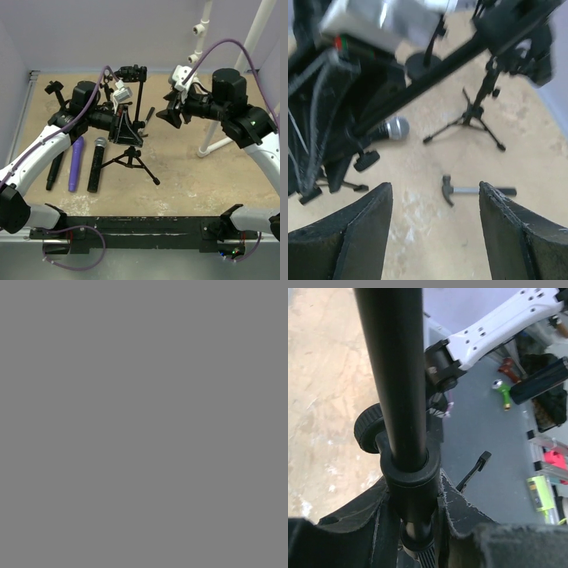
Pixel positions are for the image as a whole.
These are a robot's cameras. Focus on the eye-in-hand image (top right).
Input: Does the hammer at 473,190 appear on the right-hand side relative to the gripper?
Output: Yep
Input: What forward advance puts the fingertips level with the hammer at 473,190?
Output: In the pointing direction, the distance still to close between the jaws and the hammer at 473,190 is 217 mm.
